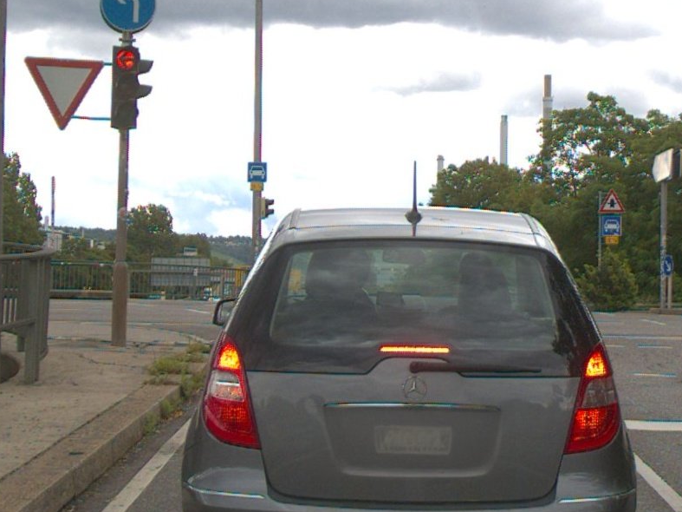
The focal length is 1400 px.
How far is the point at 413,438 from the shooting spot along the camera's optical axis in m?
5.04

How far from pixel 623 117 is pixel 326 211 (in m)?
70.8

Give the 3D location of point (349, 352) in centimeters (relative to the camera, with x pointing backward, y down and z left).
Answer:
(-510, 33, -3)

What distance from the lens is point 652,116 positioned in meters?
60.4

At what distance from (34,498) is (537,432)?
2875mm

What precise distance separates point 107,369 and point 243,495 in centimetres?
827

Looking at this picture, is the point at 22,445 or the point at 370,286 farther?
the point at 22,445

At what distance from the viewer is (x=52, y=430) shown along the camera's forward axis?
9.04 metres

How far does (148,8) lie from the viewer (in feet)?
50.5

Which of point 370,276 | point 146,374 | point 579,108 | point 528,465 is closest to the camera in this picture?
point 528,465

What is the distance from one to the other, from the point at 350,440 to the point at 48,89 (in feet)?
35.6

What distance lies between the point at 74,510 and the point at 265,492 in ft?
8.31

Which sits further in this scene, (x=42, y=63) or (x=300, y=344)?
(x=42, y=63)

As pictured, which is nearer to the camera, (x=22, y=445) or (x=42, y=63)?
(x=22, y=445)

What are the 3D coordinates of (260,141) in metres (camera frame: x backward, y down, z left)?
(-46.41, -3.63, 2.64)

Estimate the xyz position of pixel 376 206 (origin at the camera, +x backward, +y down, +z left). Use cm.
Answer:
(-630, -21, -16)

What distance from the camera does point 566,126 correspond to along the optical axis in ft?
240

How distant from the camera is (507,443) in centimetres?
504

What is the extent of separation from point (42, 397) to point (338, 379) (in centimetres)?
627

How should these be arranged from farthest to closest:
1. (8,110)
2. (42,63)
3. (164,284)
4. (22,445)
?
(164,284)
(42,63)
(8,110)
(22,445)

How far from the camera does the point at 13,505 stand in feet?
21.9

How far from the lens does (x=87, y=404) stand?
10344 millimetres

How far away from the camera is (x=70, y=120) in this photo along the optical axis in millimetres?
15189
